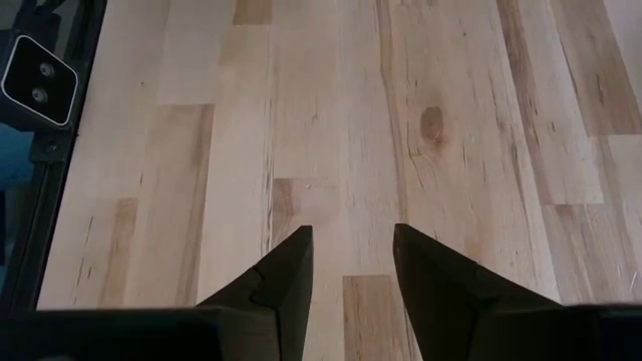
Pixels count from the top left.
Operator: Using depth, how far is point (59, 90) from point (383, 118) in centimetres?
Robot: 21.6
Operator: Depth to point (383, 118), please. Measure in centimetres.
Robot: 23.0
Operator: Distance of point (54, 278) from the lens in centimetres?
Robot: 19.5
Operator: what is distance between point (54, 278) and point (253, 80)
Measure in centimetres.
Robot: 17.9
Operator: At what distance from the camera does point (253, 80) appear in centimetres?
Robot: 23.8
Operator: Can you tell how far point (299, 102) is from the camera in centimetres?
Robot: 23.3
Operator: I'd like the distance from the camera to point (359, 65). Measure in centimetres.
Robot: 24.3
